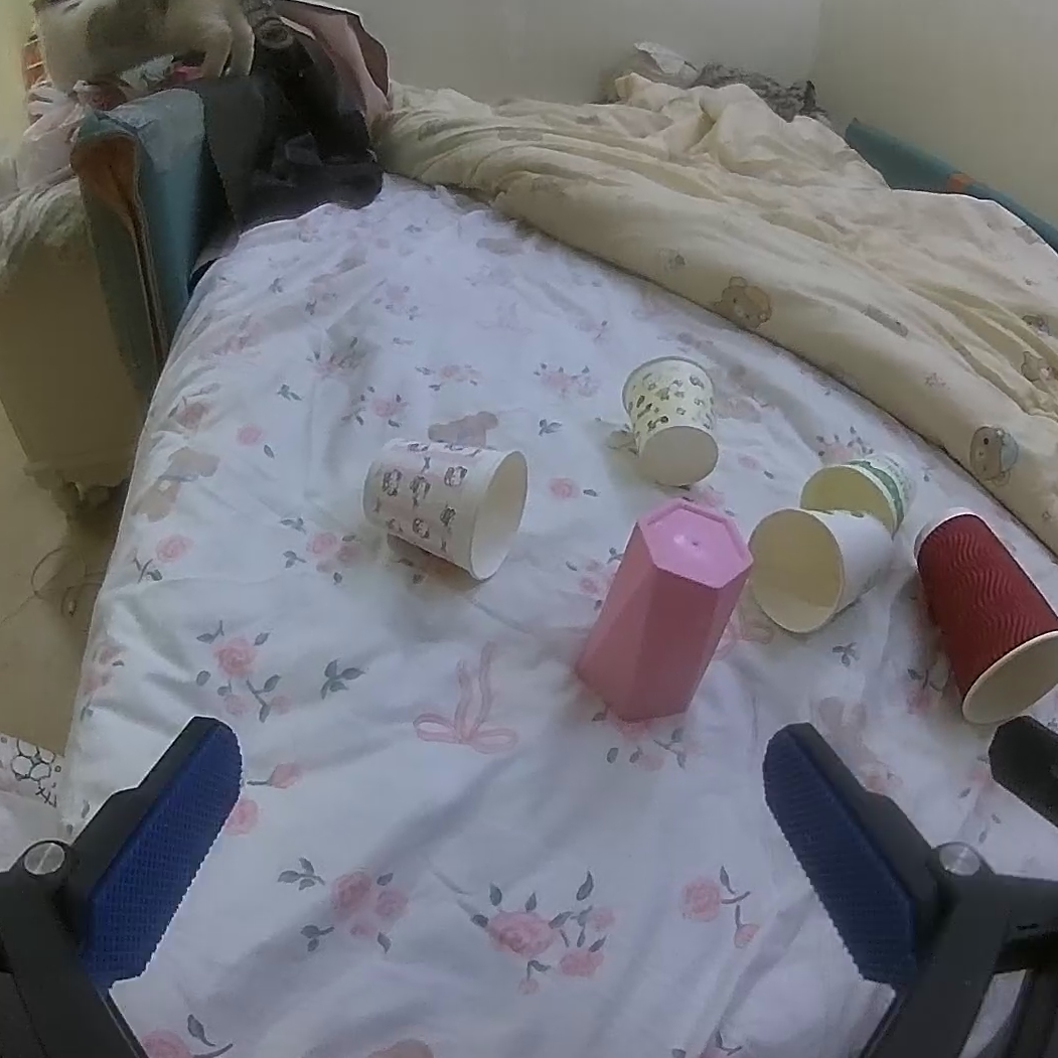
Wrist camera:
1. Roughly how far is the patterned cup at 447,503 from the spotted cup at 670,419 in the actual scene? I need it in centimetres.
As the crow flies, the patterned cup at 447,503 to the spotted cup at 670,419 is 16.8 centimetres.
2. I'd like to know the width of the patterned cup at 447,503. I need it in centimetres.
The width of the patterned cup at 447,503 is 5.9 centimetres.
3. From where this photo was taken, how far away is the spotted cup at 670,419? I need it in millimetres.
The depth of the spotted cup at 670,419 is 384 millimetres.
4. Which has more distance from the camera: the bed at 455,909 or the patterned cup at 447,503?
Measured from the camera, the farther of the patterned cup at 447,503 and the bed at 455,909 is the patterned cup.
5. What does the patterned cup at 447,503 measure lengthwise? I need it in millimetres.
The overall length of the patterned cup at 447,503 works out to 91 millimetres.
